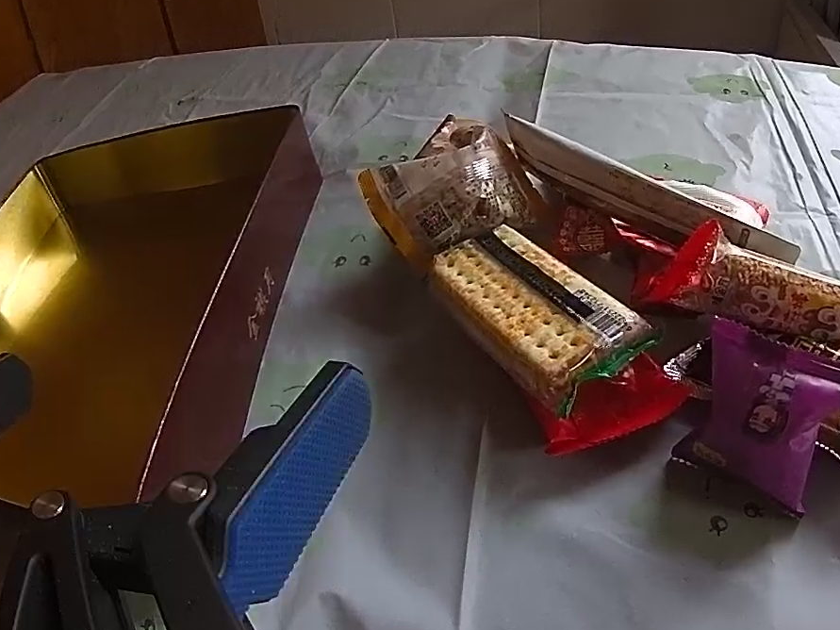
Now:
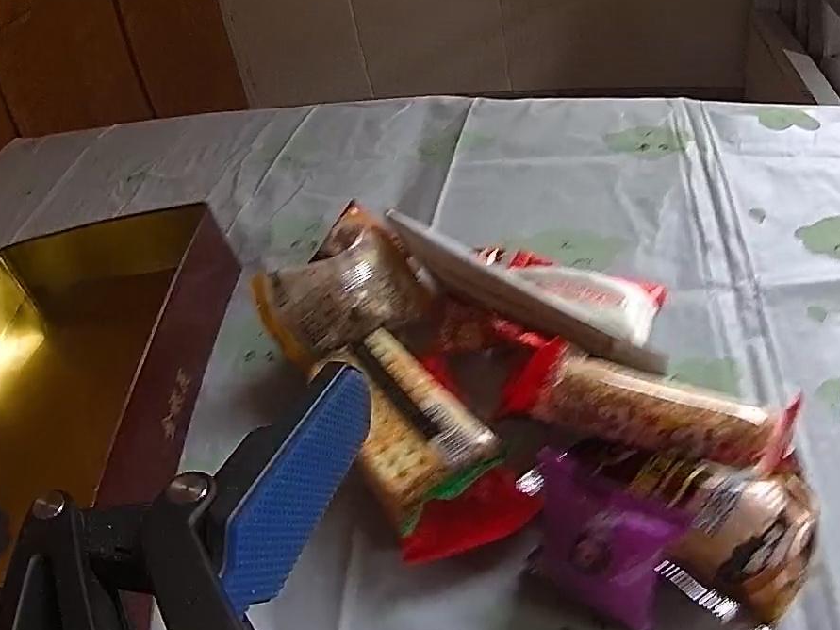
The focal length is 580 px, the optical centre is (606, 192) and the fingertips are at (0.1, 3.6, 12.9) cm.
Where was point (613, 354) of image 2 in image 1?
[749, 245]
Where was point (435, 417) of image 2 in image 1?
[585, 298]
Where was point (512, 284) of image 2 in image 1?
[647, 181]
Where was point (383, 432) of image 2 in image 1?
[526, 316]
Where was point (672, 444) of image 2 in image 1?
[817, 325]
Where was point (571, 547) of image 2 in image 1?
[747, 413]
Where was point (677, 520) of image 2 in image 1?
out of view
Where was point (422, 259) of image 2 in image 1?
[542, 163]
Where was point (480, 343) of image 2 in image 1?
[600, 246]
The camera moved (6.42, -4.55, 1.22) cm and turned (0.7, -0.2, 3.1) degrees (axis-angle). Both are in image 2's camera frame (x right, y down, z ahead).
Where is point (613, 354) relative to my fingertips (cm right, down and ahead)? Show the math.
In image 1: (749, 245)
Lens distortion: small
With the camera's turn undone = (749, 245) rotated by (-0.7, 0.2, -3.1) degrees = (754, 244)
Parallax in x = 754 - 613 = 141 px
Pixels from centre = 754 - 606 = 148 px
Depth = (focal length · move right - pixels from centre · move ahead) / parallax = (580 · 6.42 - 148 · 1.22) / 141 = (3723.6 - 180.56) / 141 = 3543.04 / 141 = 25.1 cm
Right of the camera ≈ 0.3 cm
Down from the camera ≈ 7.2 cm
Offset = (right, down, depth) - fingertips = (0.3, 7.2, 25.1) - (0.1, 3.6, 12.9) = (0.2, 3.6, 12.2) cm
Between the fingers? no
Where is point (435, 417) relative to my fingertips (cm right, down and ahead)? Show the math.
In image 1: (585, 298)
Lens distortion: too large to triangulate
Estimated depth ≈ 21.8 cm
Right of the camera ≈ -7.0 cm
Down from the camera ≈ 9.2 cm
Offset = (right, down, depth) - fingertips = (-7.0, 9.2, 21.8) - (0.1, 3.6, 12.9) = (-7.1, 5.6, 8.9) cm
Between the fingers? no
